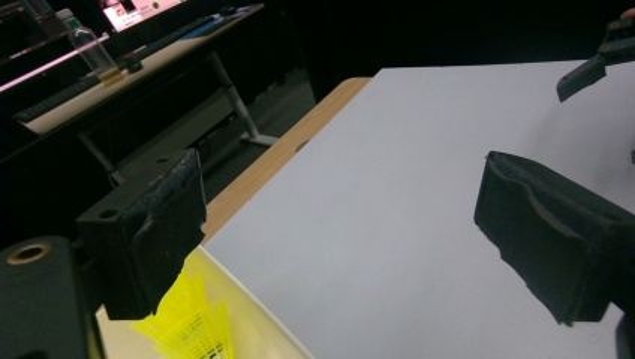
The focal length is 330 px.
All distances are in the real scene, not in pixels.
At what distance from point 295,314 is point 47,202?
1.502 m

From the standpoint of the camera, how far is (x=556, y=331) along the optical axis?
23.0cm

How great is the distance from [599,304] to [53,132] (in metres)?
1.141

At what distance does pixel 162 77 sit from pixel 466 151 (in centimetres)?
102.0

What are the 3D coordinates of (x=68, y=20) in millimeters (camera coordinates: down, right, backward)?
(-505, -786, -1020)

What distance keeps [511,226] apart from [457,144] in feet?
1.197

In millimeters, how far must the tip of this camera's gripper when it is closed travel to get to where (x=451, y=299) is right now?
211

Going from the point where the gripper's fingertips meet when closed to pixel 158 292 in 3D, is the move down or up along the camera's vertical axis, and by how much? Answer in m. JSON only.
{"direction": "down", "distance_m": 0.020}

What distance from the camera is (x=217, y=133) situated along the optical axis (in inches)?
90.95

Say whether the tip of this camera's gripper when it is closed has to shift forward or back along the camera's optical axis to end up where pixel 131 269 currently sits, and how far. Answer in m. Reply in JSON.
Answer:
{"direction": "back", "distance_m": 0.045}

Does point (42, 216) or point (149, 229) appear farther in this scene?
point (42, 216)

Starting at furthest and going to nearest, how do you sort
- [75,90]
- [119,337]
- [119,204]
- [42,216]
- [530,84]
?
[42,216], [75,90], [530,84], [119,337], [119,204]

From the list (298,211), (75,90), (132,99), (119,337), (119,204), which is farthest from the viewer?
(75,90)

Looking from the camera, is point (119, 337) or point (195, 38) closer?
point (119, 337)

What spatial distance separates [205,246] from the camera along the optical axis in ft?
1.402

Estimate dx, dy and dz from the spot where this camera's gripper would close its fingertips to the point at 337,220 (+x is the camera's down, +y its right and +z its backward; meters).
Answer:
(0.043, 0.015, -0.272)

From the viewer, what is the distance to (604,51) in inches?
10.96

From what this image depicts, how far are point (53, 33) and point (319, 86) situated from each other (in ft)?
3.587

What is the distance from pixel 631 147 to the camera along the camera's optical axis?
12.88 inches

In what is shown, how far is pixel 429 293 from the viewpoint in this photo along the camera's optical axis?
28.1 cm

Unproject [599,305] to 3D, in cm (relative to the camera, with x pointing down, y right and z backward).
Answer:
(2.6, 5.7, -6.5)

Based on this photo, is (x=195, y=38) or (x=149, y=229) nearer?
(x=149, y=229)

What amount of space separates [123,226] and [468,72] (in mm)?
594

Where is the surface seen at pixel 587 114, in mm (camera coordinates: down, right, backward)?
(-77, 322, -381)

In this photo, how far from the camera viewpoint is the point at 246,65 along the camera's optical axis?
208.2 centimetres

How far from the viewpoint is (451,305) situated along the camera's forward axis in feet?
0.877

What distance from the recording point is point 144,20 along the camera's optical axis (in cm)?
143.7
